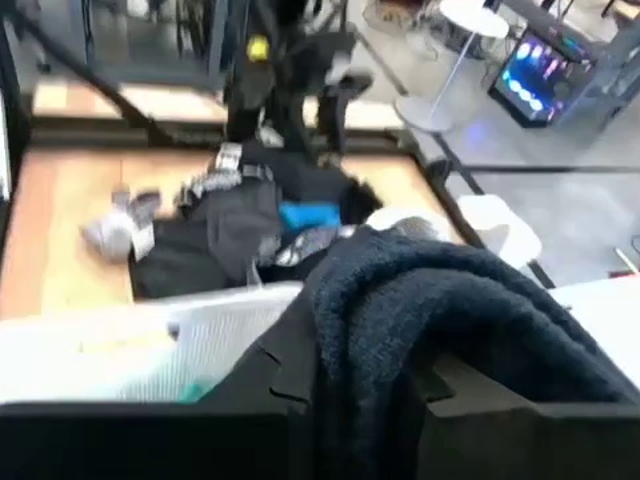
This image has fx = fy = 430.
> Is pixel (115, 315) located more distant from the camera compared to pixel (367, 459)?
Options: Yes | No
Yes
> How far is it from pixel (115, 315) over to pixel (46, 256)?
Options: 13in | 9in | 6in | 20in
13in
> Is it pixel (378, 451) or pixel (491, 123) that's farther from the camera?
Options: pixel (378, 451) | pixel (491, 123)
pixel (491, 123)
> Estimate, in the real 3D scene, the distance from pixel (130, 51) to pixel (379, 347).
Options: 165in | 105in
105in
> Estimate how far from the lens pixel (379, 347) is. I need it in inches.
3in
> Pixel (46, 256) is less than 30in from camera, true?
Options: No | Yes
Yes
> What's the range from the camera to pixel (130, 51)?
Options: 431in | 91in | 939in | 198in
91in
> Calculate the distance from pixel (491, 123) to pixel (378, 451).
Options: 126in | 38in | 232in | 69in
126in
